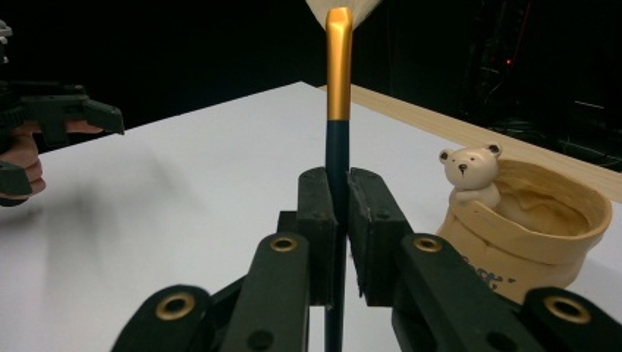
Camera distance of the brush at pixel 338,110? Round it. Write numbers in words.
Nine centimetres.
Need depth of the surface at 452,30 from the camera. Round it. Write numbers in words.
One hundred forty-five centimetres.
Judging from the image, how far is the brush at pixel 338,110 from the surface at 452,30? Round it. Write numbers in words.
One hundred sixty-four centimetres.
How much farther than the surface at 322,116 is the surface at 245,41 from the camera? Round it. Write numbers in words.
Seventy-two centimetres.
